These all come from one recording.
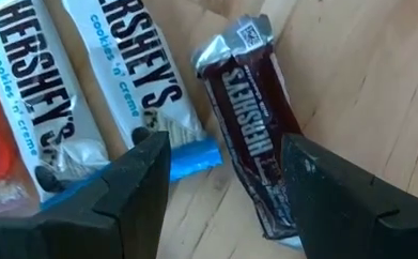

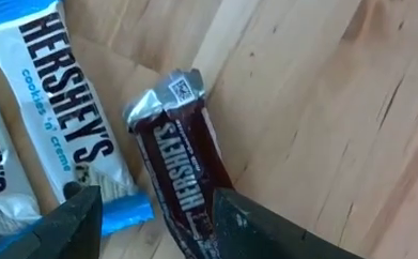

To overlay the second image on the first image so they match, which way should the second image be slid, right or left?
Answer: Right
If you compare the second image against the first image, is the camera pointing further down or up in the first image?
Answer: Down
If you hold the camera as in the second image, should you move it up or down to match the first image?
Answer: Down
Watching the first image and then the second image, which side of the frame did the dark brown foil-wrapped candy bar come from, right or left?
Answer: Right
